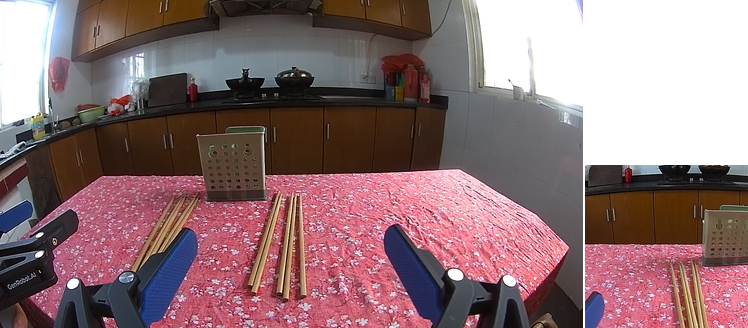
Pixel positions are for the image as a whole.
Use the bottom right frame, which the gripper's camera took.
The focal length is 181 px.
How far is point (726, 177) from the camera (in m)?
2.01
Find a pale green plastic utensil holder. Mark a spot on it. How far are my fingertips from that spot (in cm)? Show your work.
Where the fingertips would meet: at (680, 290), depth ≈ 13.1 cm
Pale green plastic utensil holder: at (730, 235), depth ≈ 43.0 cm
Forward = object depth - fingertip depth = 43.0 - 13.1 = 29.9 cm
Right of the fingertips ≈ 12.1 cm
Down from the fingertips ≈ -5.4 cm
Straight-line distance = √(forward² + right² + down²) = √(29.9² + 12.1² + (-5.4)²) = 32.7 cm
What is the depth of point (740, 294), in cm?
34.3
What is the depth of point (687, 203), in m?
1.53
